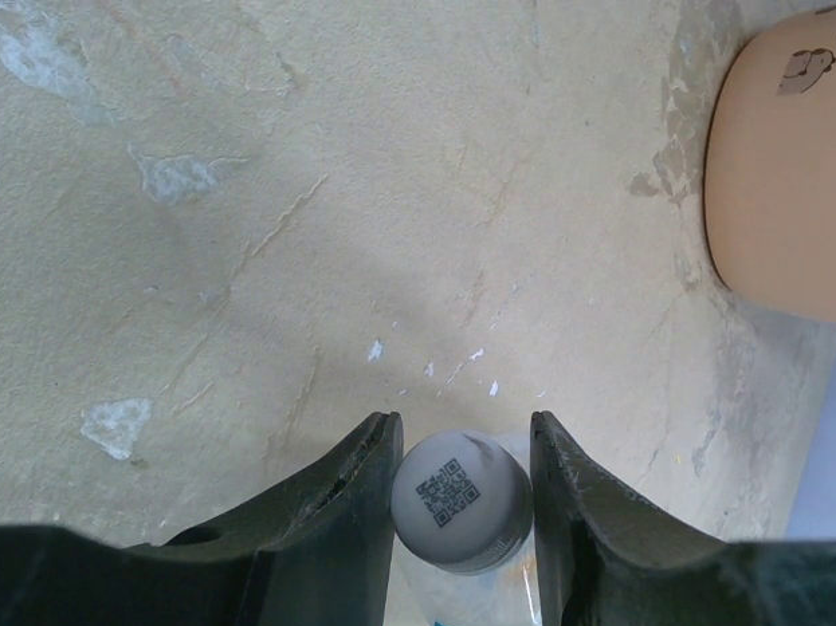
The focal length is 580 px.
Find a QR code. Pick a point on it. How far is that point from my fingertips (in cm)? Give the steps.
Where the fingertips would meet: at (466, 421), depth ≈ 14.8 cm
QR code: at (450, 492), depth ≈ 12.3 cm
Forward = object depth − fingertip depth = 12.3 − 14.8 = -2.5 cm
Right of the fingertips ≈ -0.2 cm
Down from the fingertips ≈ 1.1 cm
Distance = √(forward² + right² + down²) = √((-2.5)² + (-0.2)² + 1.1²) = 2.7 cm
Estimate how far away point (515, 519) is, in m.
0.125
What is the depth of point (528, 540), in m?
0.143
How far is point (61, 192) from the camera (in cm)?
13.9
